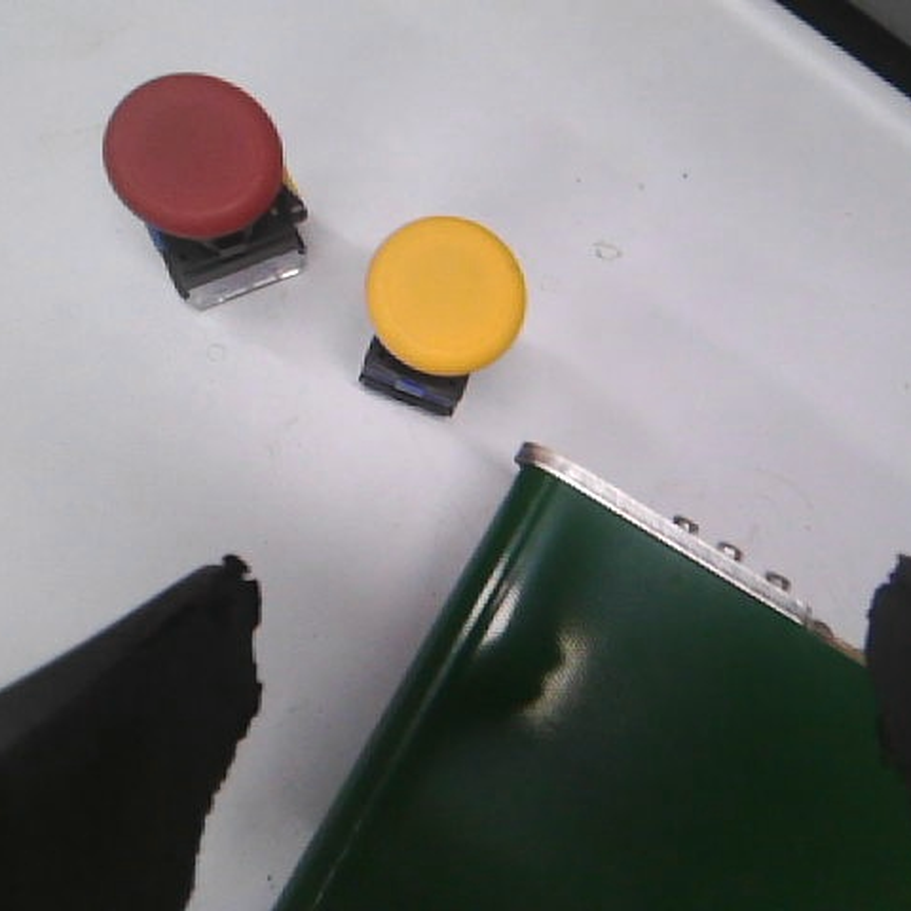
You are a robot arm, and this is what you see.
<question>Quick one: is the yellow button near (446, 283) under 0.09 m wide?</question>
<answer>Yes.</answer>
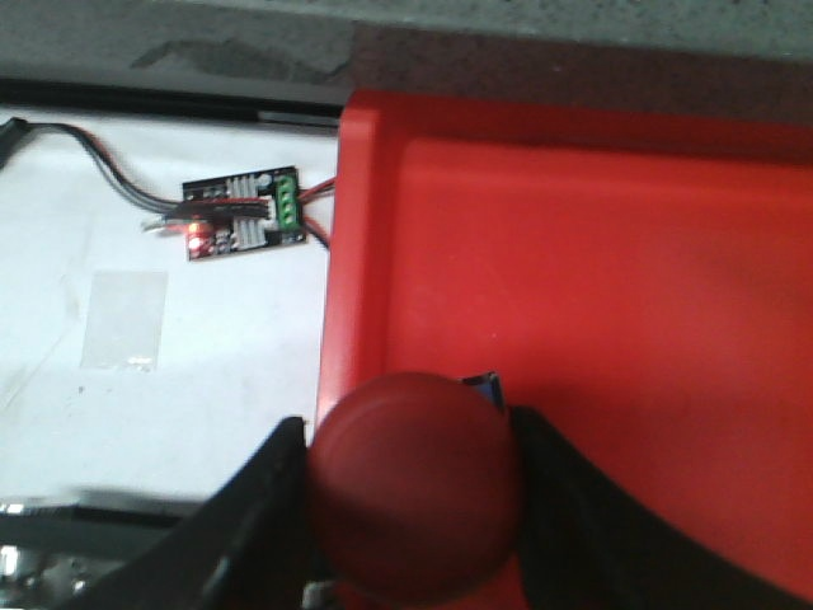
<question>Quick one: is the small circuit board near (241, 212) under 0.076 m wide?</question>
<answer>Yes.</answer>
